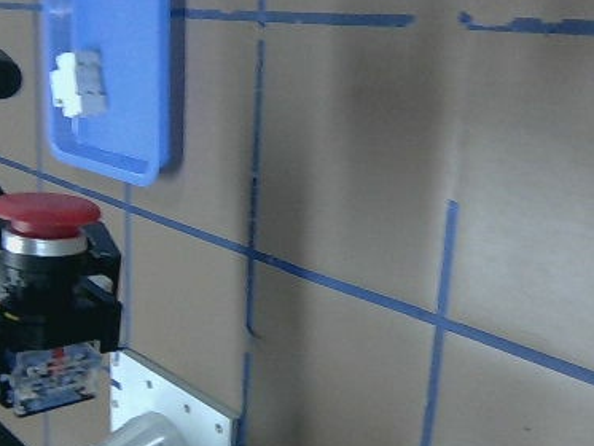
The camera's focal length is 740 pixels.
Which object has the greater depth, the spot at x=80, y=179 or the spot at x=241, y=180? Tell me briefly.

The farther one is the spot at x=80, y=179.

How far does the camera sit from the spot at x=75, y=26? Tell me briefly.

Roughly 968 millimetres from the viewpoint.

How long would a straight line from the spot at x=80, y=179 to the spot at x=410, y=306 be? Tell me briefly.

Around 564 millimetres, point to point.

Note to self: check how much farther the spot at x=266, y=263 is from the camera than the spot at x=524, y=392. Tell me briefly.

Estimated 200 millimetres.

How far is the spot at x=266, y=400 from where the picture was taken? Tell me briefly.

About 784 millimetres.

